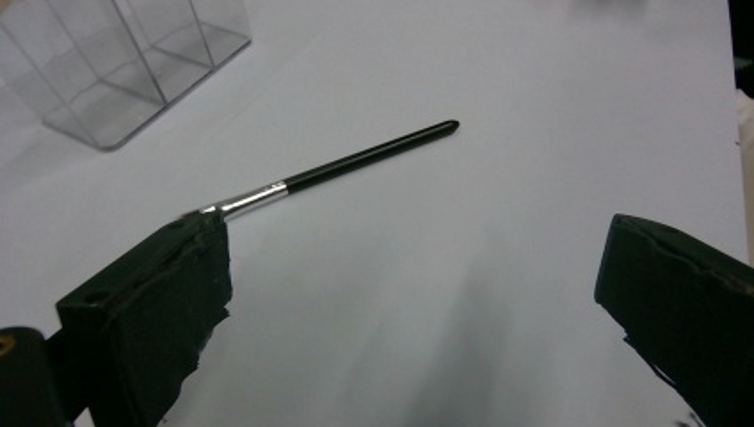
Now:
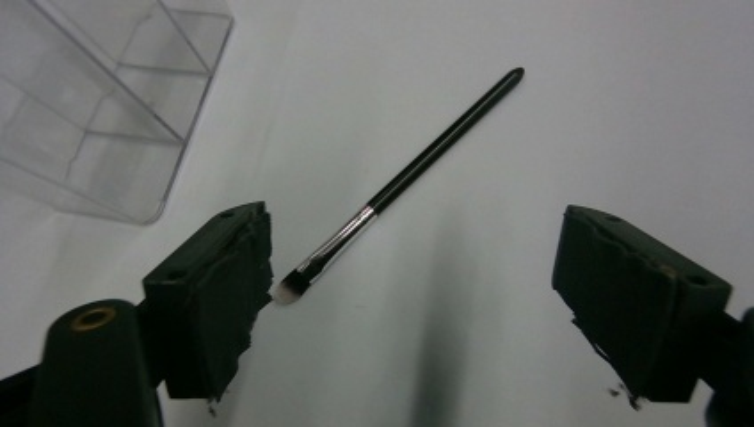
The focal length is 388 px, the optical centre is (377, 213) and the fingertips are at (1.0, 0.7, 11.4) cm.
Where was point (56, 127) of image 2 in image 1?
[81, 71]
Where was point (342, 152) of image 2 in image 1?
[286, 142]
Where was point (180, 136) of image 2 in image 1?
[166, 100]
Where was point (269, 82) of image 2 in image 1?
[255, 85]
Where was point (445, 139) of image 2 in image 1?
[370, 152]
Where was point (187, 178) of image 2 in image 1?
[155, 129]
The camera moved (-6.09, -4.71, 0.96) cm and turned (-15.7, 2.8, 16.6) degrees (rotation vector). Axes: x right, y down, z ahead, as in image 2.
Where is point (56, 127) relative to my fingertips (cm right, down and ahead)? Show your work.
In image 1: (81, 71)
Lens distortion: small
With the camera's turn undone = (81, 71) rotated by (15.7, -2.8, -16.6) degrees = (-39, 42)
Parallax in x = -39 - 56 = -95 px
Pixels from centre = -39 - 377 = -416 px
Depth = (focal length * move right - pixels from centre * move ahead) / parallax = (388 * (-6.09) - (-416) * 0.96) / (-95) = (-2362.92 - (-399.36)) / (-95) = -1963.56 / (-95) = 20.7 cm
Right of the camera ~ -17.4 cm
Down from the camera ~ -4.7 cm
Offset = (right, down, depth) - fingertips = (-17.4, -4.7, 20.7) - (1.0, 0.7, 11.4) = (-18.4, -5.4, 9.3) cm
Between the fingers? no
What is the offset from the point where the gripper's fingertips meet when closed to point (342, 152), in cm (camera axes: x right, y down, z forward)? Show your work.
In image 1: (286, 142)
Lens distortion: small
With the camera's turn undone = (286, 142) rotated by (15.7, -2.8, -16.6) degrees = (223, 59)
Parallax in x = 223 - 342 = -119 px
Pixels from centre = 223 - 377 = -154 px
Depth = (focal length * move right - pixels from centre * move ahead) / parallax = (388 * (-6.09) - (-154) * 0.96) / (-119) = (-2362.92 - (-147.84)) / (-119) = -2215.08 / (-119) = 18.6 cm
Right of the camera = (x - centre x) * depth / focal length = (342 - 377) * 18.6 / 388 = -1.7 cm
Down from the camera = (y - centre y) * depth / focal length = (152 - 213) * 18.6 / 388 = -2.9 cm
Offset = (right, down, depth) - fingertips = (-1.7, -2.9, 18.6) - (1.0, 0.7, 11.4) = (-2.7, -3.6, 7.2) cm
Between the fingers? no
